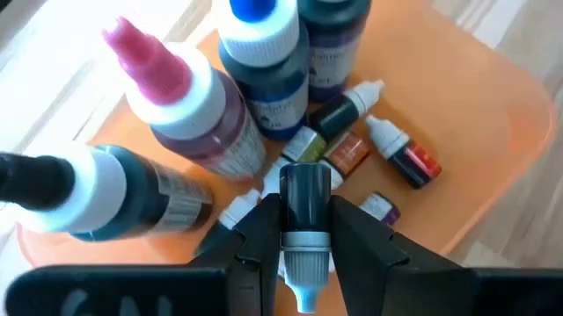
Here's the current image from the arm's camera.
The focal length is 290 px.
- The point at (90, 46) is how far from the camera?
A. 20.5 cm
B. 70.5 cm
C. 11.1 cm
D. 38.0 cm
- A
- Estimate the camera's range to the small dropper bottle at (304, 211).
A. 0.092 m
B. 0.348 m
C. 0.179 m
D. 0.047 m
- A
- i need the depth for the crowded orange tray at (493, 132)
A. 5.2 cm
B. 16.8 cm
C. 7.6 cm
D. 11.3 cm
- B
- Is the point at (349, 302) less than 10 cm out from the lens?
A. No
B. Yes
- B
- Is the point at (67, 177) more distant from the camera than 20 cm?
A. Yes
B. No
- B
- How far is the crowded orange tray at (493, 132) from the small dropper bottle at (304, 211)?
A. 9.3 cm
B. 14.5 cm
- B
